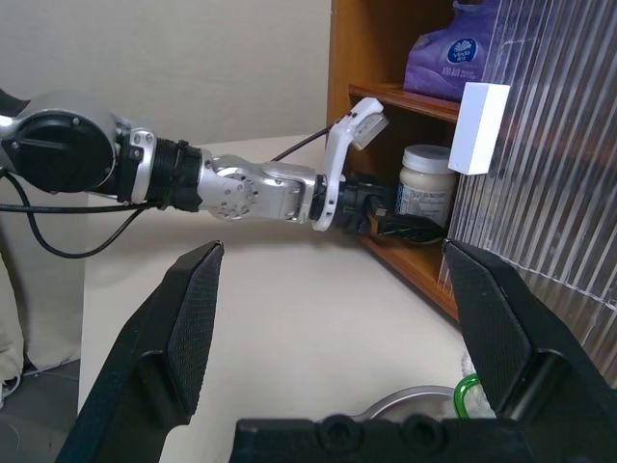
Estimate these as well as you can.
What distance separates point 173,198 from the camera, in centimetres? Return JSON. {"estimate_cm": 32.7}
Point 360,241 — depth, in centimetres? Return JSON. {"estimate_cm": 44.0}
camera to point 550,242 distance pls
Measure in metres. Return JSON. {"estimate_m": 0.234}
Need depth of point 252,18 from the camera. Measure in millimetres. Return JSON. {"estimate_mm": 915}
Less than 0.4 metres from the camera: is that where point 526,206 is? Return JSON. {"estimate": true}
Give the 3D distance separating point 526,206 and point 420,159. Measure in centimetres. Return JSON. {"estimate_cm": 11.4}
